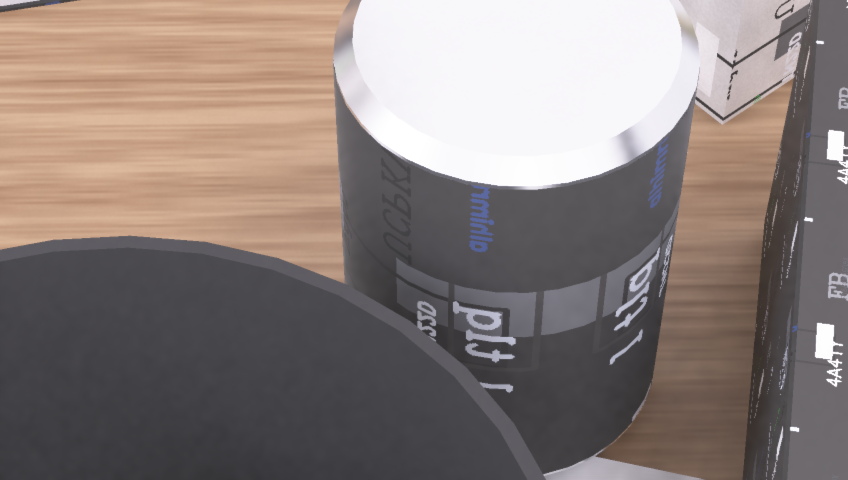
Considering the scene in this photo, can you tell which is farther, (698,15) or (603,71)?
(698,15)

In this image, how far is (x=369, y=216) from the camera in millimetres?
394

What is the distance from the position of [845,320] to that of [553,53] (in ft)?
0.254

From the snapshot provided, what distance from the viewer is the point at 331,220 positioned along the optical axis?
0.501 m

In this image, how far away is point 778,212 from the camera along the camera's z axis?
17.61 inches

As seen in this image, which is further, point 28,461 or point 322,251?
point 322,251

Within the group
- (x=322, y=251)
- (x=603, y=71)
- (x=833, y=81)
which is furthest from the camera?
(x=322, y=251)

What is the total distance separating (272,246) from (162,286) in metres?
0.119

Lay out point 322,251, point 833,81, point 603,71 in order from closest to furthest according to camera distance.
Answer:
point 603,71 < point 833,81 < point 322,251

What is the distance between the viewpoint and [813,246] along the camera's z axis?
0.375 meters

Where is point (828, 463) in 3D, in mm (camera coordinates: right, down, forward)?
(72, 40, 342)

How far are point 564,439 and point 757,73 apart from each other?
13.5 cm

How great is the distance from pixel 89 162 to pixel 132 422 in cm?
12.2

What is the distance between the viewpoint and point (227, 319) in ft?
1.252

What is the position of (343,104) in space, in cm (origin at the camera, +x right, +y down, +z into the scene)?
(-1.6, -2.7, 38.2)

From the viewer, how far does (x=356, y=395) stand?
1.252ft

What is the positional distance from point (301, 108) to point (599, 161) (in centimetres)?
17.5

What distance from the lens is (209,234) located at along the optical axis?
0.498m

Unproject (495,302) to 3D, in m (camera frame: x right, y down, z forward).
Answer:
(0.015, 0.013, 0.392)

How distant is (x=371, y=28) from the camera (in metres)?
0.386

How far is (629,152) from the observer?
1.209 ft

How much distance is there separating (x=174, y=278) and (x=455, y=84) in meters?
0.067
